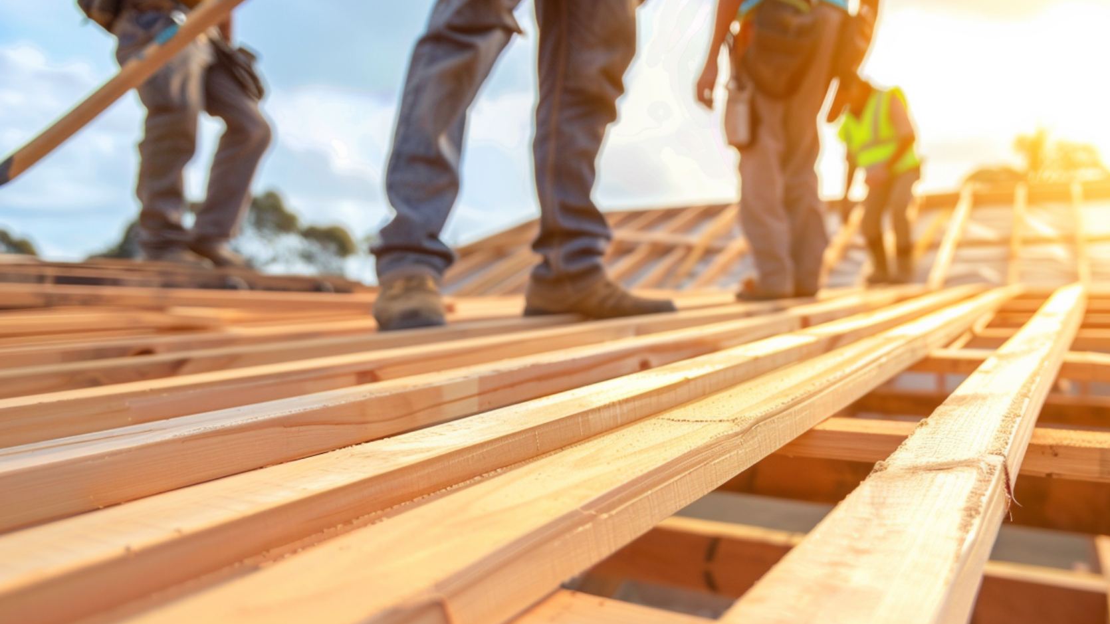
Question: The khaki work pants at (789,177) vs point (601,32): is the first one farther from the camera? Reply YES or NO.
Answer: YES.

Question: Please identify which of point (135,30) and point (563,175) is nearest the camera.
Answer: Point (563,175).

Question: what is distance of the blue jeans at (181,129) to the camera
Round it. Spell it out.
Answer: Two hundred sixty-six centimetres.

Question: Estimate the camera's range to point (239,537). Round it. Spell it out.
Answer: Seventy-nine centimetres.

Question: Distance from the khaki work pants at (789,177) to point (135,30)? Round it. Spell it out.
Answer: Two hundred seventeen centimetres.

Question: how far between point (563,175) and the blue jeans at (181,129)
Round it. Spell it out.
Answer: One hundred sixty centimetres.

